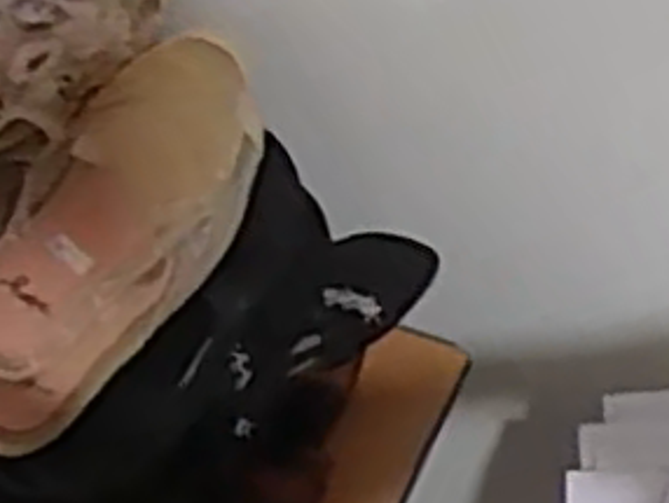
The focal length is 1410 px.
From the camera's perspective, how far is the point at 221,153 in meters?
0.837

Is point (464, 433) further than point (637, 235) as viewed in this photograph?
Yes

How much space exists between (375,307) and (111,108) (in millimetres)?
240

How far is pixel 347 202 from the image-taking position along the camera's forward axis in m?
1.044

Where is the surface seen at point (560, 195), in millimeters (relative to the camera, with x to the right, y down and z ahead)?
(154, -39, 963)

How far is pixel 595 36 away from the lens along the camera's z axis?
846 mm

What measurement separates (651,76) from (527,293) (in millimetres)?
231

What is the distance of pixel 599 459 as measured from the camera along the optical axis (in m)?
0.885

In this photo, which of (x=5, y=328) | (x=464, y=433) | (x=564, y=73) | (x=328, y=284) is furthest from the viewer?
(x=464, y=433)

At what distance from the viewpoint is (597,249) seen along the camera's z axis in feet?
3.213

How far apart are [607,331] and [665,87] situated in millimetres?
225

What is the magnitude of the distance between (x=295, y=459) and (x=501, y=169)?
0.240 metres

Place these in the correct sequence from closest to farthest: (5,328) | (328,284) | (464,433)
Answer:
(5,328) < (328,284) < (464,433)

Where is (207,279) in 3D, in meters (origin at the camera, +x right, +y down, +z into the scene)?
(-0.073, 0.017, 0.833)

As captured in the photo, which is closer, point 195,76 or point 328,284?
point 195,76

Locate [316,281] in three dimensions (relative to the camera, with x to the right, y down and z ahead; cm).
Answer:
(-1.1, 2.1, 97.0)

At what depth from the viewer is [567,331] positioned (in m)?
1.037

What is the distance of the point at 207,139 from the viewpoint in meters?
0.831

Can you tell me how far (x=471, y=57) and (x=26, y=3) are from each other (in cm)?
26.6

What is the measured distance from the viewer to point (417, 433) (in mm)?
1001

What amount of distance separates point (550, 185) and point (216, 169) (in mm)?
247

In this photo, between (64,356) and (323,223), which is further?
(323,223)

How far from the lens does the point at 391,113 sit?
0.967 m
